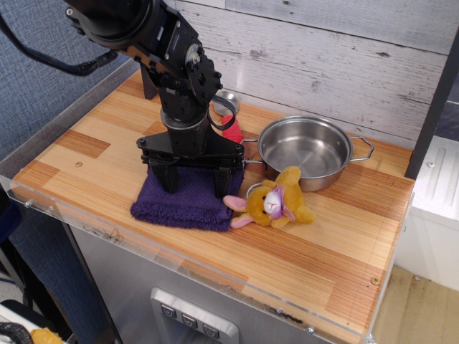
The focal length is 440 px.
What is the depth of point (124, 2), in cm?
22.8
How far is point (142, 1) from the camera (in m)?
0.231
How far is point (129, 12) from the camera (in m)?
0.232
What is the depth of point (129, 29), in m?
0.238
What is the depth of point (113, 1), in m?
0.220
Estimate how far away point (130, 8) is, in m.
0.232
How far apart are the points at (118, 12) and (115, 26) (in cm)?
1.0
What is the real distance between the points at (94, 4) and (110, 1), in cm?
0.8
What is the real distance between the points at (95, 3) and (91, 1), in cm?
0.2
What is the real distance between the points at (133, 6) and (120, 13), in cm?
0.9
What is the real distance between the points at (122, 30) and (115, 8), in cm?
1.5
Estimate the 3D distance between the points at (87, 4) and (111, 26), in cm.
1.7
